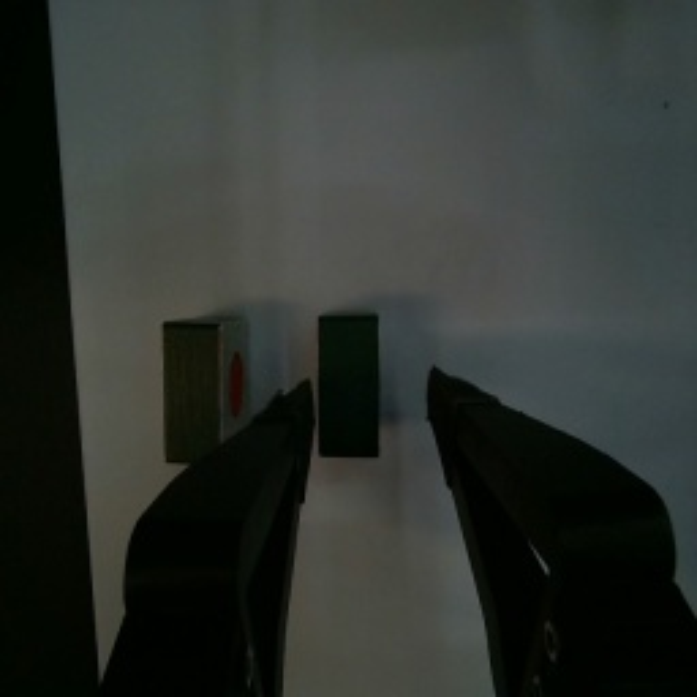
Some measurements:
[INFO] shallower of the surface at (338, 358) and the surface at (148, 249): the surface at (338, 358)
[INFO] the surface at (289, 156) camera distance: 17 cm
[INFO] measured depth of the surface at (276, 61): 17 cm
